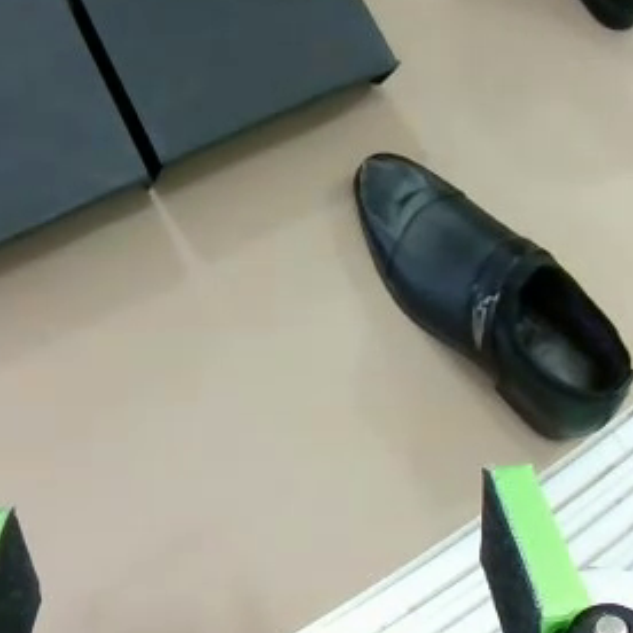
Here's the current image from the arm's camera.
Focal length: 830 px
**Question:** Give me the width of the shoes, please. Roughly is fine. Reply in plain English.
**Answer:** The width of the shoes is 10 cm.

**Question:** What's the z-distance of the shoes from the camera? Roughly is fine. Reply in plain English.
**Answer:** The scene depth at the shoes is 56 cm.

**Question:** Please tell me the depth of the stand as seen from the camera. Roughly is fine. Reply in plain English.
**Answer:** From the viewpoint of this photo, the stand is 64 cm away.

